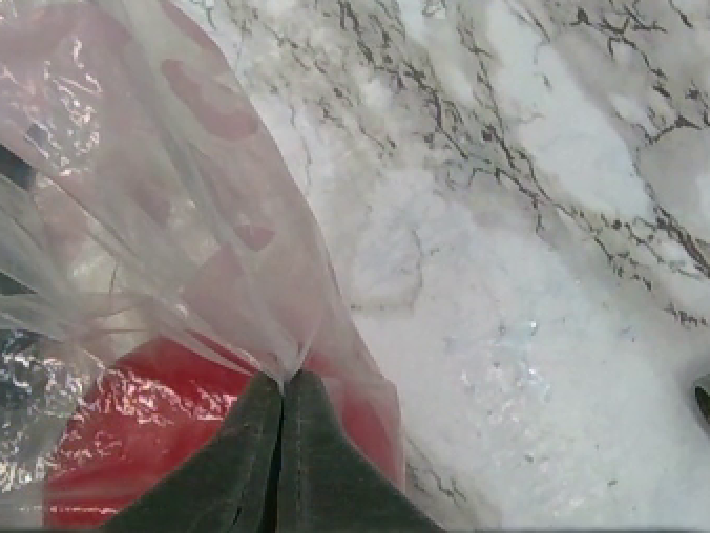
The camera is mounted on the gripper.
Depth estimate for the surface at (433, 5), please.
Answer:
In this image, the depth of the surface at (433, 5) is roughly 0.244 metres.
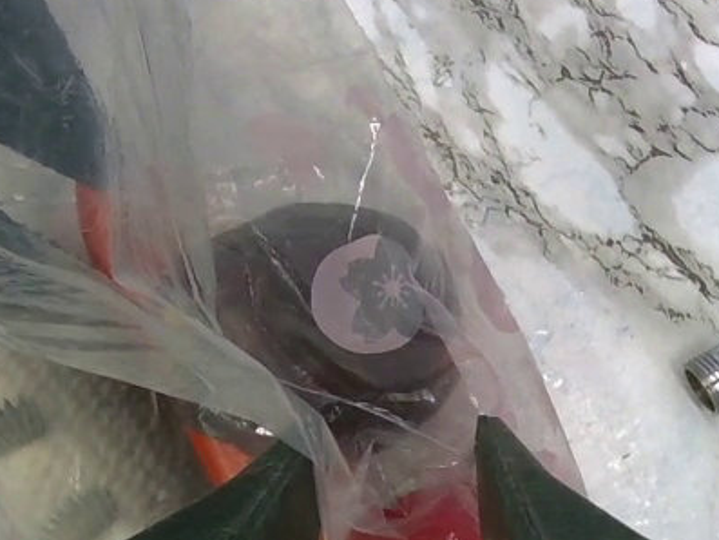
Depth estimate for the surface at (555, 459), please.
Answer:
In this image, the depth of the surface at (555, 459) is roughly 0.231 metres.
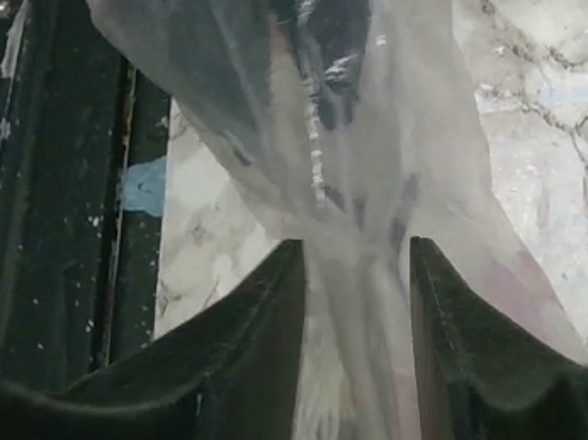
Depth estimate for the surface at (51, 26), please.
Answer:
In this image, the depth of the surface at (51, 26) is roughly 0.397 metres.
